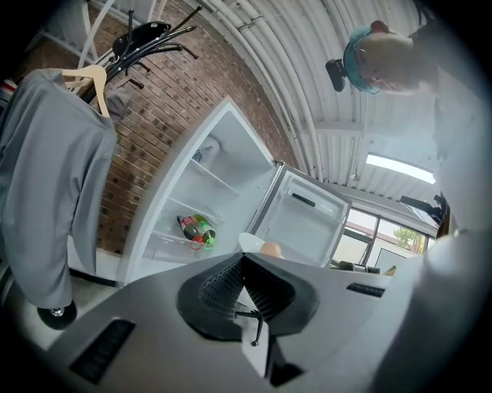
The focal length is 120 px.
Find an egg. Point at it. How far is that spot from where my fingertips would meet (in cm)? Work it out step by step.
Where the fingertips would meet: at (253, 249), depth ≈ 11.0 cm
Egg: at (270, 249), depth ≈ 20.4 cm
Forward = object depth - fingertip depth = 20.4 - 11.0 = 9.4 cm
Right of the fingertips ≈ 4.1 cm
Down from the fingertips ≈ 4.6 cm
Total distance = √(forward² + right² + down²) = √(9.4² + 4.1² + 4.6²) = 11.2 cm
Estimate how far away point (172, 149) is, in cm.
57.3
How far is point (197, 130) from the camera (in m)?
0.33
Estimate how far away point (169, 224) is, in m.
0.68
